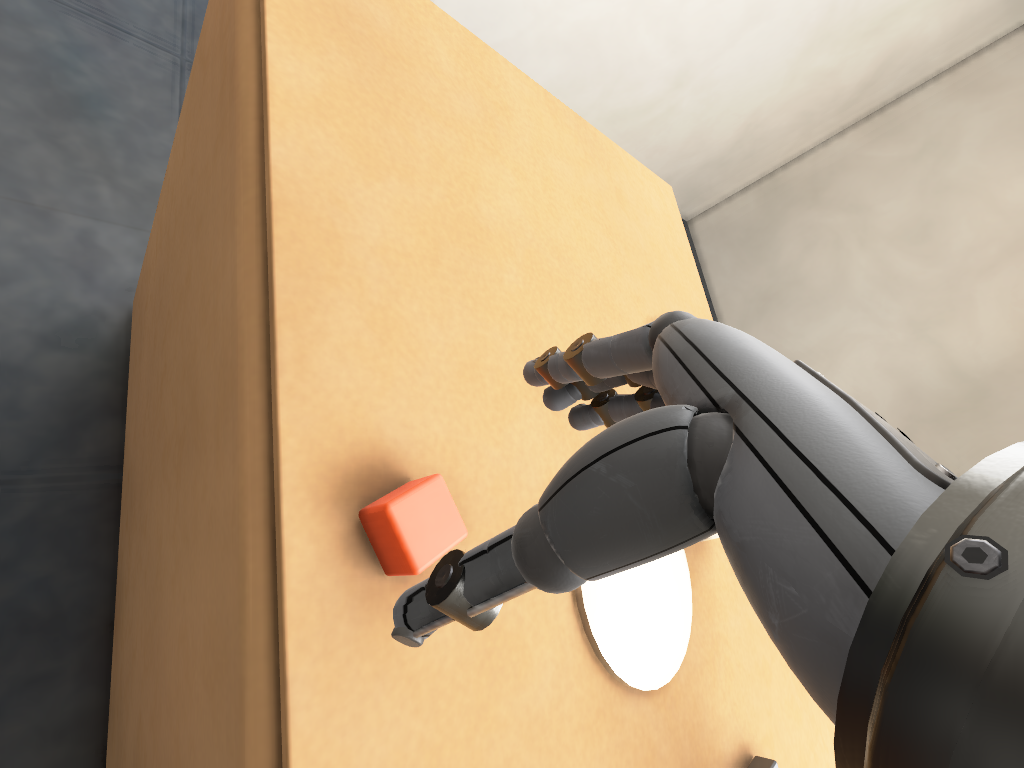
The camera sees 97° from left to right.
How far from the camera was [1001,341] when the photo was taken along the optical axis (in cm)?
197.4

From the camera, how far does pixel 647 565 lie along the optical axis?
1.152 feet

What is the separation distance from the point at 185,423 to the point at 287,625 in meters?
0.210

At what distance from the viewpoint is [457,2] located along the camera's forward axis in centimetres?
151.8

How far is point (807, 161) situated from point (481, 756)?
3.227 metres

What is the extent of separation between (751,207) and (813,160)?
36.7cm

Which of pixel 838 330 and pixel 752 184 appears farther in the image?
pixel 752 184

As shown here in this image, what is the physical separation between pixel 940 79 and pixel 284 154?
10.526 ft

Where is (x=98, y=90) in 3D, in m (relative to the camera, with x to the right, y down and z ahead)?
(-0.777, -0.552, 0.847)

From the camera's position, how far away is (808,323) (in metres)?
2.505

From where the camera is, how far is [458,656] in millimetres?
233

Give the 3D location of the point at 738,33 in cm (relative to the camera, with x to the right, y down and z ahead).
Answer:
(90.4, -140.0, 179.9)

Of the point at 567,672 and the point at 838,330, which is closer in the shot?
the point at 567,672

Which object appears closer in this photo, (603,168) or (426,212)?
(426,212)

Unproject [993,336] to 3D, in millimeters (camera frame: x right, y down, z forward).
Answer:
(2129, -210, 1992)

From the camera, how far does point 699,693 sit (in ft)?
1.190

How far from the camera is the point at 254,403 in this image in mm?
218

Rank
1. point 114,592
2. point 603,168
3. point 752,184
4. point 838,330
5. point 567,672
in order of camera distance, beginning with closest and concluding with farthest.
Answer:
point 567,672
point 603,168
point 114,592
point 838,330
point 752,184

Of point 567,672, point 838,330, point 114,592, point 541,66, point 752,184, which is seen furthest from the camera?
point 752,184

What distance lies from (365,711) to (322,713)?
19mm

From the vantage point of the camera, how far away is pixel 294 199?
250 mm

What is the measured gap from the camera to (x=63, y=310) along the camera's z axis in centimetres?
71.6

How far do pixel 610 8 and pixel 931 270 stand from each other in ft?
6.276
